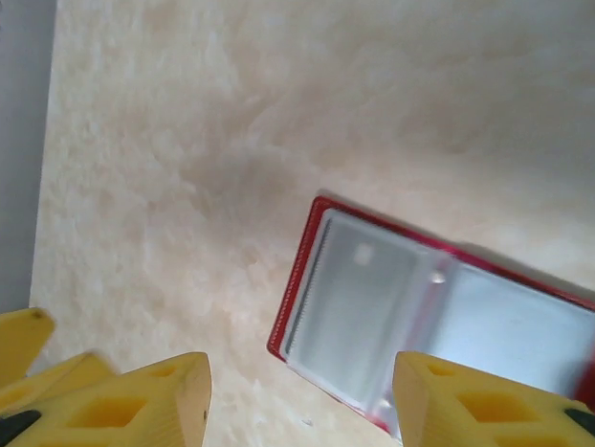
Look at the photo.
closer to viewer the point at [326, 205] vs the point at [25, 90] - the point at [326, 205]
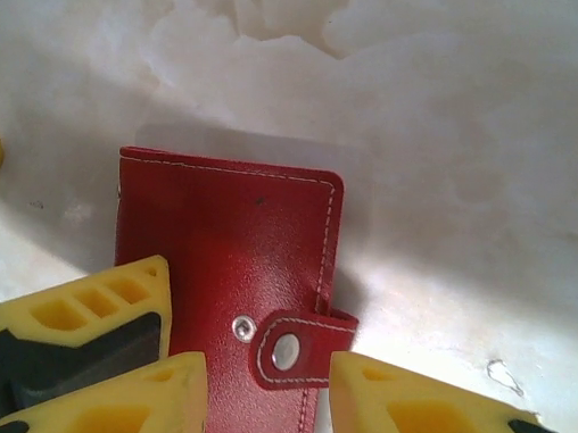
closer to viewer the point at [553, 222] vs the point at [406, 389] - the point at [406, 389]
